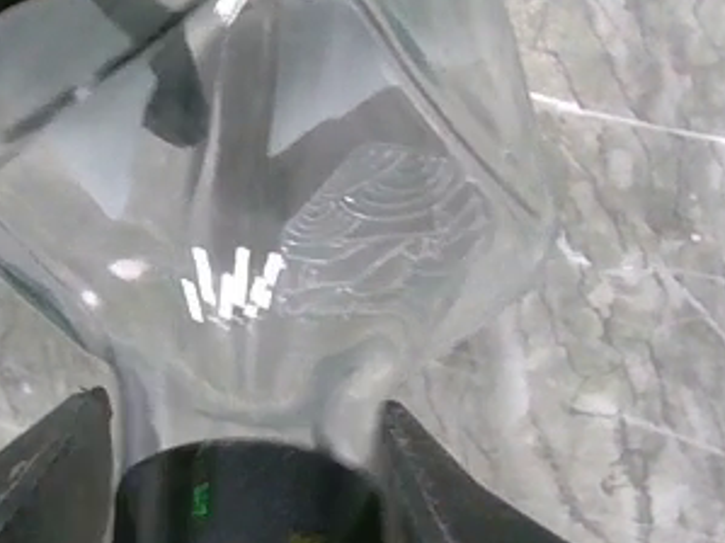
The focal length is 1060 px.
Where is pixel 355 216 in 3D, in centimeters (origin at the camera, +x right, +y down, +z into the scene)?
(-0.1, -0.6, 11.9)

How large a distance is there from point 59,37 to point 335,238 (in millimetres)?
42

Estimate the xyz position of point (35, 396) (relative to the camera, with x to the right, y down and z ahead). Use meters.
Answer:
(-0.094, 0.036, 0.294)

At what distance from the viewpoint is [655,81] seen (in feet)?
0.92

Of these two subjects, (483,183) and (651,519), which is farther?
(651,519)

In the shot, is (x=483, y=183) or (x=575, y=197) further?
(x=575, y=197)

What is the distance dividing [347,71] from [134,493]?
5.1 centimetres

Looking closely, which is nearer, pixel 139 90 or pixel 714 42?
pixel 139 90

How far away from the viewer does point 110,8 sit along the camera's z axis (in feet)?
0.40

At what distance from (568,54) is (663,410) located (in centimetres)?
9.5

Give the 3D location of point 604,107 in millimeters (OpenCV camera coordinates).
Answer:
(62, -42, 280)

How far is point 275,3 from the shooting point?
112mm

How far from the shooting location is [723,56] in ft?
0.91

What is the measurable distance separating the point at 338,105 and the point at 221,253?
21mm

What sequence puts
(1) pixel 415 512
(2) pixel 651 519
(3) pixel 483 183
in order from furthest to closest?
(2) pixel 651 519 > (3) pixel 483 183 > (1) pixel 415 512

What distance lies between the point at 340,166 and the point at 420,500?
0.123 ft

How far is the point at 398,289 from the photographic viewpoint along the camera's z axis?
4.89 inches

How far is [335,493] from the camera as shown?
0.11 metres

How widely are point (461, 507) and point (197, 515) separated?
2.6 cm

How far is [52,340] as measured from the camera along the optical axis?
0.29 meters

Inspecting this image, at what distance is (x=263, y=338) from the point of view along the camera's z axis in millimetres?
114

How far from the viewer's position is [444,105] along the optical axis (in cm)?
12.4

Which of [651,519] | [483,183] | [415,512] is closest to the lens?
[415,512]
